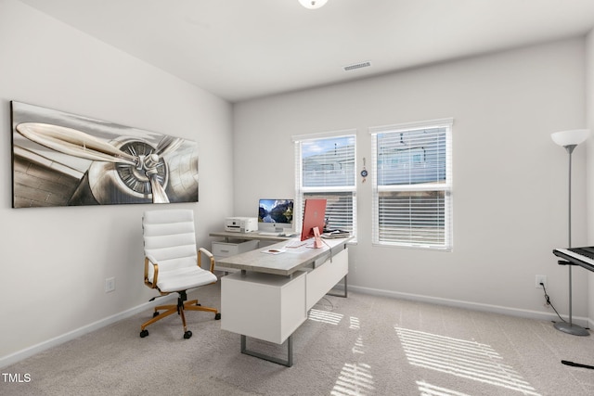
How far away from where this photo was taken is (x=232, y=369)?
78.3 inches

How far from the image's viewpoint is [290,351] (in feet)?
6.61

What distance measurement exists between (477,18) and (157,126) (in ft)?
11.2

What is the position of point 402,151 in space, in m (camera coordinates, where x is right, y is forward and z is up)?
(1.31, 3.39, 0.58)

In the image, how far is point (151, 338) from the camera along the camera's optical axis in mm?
2428

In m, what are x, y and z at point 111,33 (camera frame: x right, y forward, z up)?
(-1.73, 2.55, 1.54)

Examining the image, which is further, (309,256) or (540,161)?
(540,161)

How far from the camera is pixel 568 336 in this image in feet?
7.91

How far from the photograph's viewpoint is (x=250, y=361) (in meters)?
2.09

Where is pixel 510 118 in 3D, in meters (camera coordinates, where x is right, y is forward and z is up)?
(2.24, 2.85, 0.83)

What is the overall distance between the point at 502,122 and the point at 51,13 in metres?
4.32

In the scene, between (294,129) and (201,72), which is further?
(294,129)

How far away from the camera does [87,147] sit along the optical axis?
8.37 ft

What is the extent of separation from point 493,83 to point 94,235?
171 inches

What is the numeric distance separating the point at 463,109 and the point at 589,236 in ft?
5.50

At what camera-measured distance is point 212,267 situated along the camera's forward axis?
2.73 meters

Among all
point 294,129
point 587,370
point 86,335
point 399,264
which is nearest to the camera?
point 587,370

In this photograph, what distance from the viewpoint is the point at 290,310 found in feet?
6.36

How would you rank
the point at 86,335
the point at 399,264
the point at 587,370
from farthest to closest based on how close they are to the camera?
the point at 399,264, the point at 86,335, the point at 587,370

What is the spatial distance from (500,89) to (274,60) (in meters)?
2.45

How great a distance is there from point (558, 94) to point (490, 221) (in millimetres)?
1391

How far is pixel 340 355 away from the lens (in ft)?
7.07
